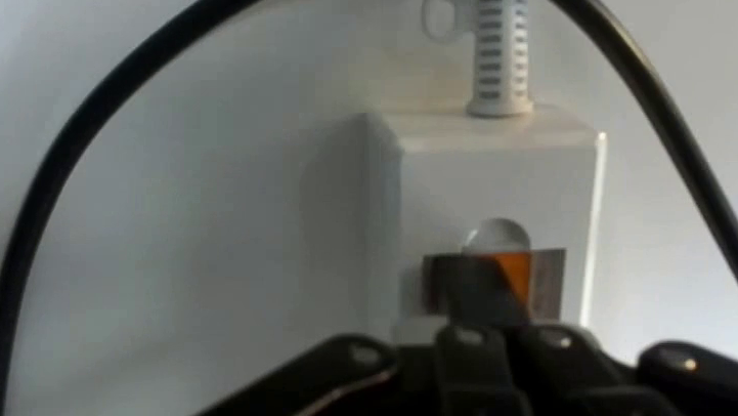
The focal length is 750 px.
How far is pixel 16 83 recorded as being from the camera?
0.588 ft

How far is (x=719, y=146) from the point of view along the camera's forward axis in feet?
0.673

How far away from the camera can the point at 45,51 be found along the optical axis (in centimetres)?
17.8

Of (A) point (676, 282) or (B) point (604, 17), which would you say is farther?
(A) point (676, 282)

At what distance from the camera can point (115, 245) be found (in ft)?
0.638

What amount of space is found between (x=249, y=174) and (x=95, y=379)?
74 mm

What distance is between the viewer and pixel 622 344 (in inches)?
8.73

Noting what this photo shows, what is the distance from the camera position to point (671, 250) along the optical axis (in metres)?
0.214

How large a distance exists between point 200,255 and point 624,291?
11.9 centimetres

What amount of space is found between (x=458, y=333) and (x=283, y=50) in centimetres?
8.9

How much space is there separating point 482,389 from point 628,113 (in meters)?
0.118

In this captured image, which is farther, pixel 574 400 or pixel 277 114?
pixel 277 114

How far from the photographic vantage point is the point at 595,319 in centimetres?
21.8

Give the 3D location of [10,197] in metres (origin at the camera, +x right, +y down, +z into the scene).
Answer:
(-0.091, -0.003, 0.188)

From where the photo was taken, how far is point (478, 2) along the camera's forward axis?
0.172 m

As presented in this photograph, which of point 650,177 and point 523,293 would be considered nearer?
point 523,293

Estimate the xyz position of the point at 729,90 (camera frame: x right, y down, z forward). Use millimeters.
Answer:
(93, -30, 200)
